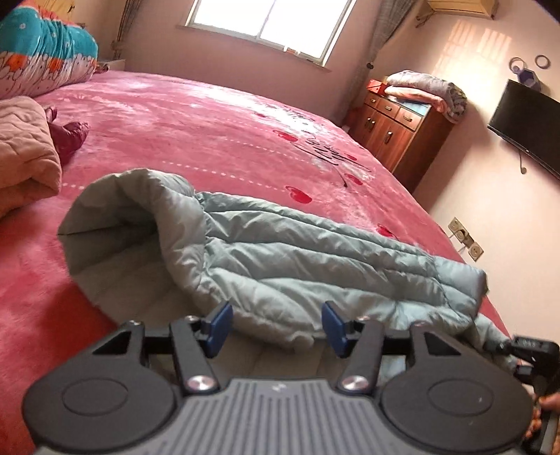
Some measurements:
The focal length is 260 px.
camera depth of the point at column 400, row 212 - 643 mm
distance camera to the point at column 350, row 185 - 655 mm
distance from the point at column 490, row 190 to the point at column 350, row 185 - 1308 mm
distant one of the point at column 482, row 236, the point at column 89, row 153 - the point at column 482, row 236
